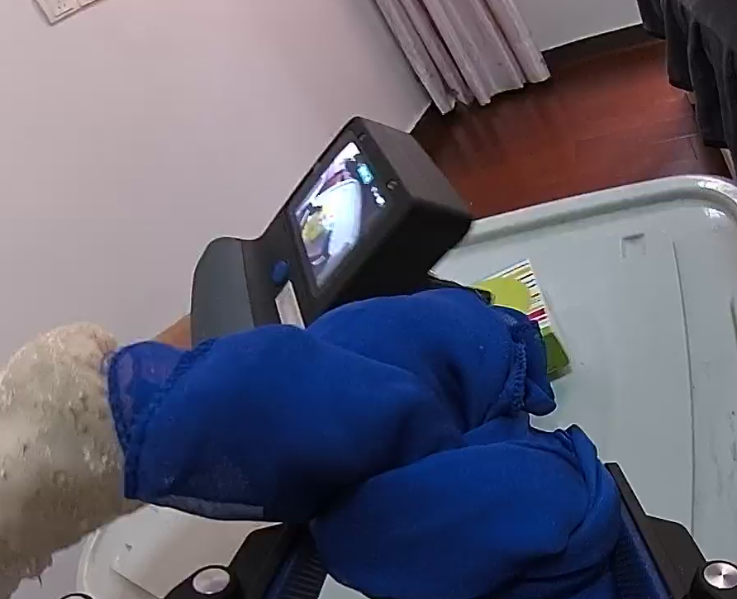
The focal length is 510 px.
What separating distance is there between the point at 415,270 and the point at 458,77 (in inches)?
76.65

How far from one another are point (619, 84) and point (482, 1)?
1.987 feet

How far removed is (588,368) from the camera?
27.9 centimetres

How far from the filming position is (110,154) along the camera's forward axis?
870 millimetres

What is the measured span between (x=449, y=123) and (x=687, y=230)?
1788 mm

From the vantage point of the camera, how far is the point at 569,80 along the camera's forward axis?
1685 millimetres

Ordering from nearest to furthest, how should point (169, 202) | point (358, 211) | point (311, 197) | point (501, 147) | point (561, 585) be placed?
1. point (561, 585)
2. point (358, 211)
3. point (311, 197)
4. point (169, 202)
5. point (501, 147)

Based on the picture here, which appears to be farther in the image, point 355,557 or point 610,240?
point 610,240

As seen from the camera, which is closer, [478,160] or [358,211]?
[358,211]

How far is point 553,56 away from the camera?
1793 mm

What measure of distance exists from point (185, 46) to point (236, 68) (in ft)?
0.54

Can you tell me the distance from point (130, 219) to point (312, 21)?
0.95 metres

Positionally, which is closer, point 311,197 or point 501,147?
point 311,197

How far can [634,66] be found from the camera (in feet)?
4.95

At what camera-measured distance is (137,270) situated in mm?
892

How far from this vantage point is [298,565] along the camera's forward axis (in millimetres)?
81

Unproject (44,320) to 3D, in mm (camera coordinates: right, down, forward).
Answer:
(-551, 17, 726)

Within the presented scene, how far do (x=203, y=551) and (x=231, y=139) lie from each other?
98.6 centimetres

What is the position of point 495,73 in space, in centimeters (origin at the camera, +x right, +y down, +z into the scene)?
(45.9, -90.3, 181.6)

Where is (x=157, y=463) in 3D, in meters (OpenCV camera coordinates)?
(-0.035, 0.025, 0.073)

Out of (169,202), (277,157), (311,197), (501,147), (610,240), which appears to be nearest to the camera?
(311,197)

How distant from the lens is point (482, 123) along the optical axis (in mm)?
1776

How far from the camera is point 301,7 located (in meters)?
1.42
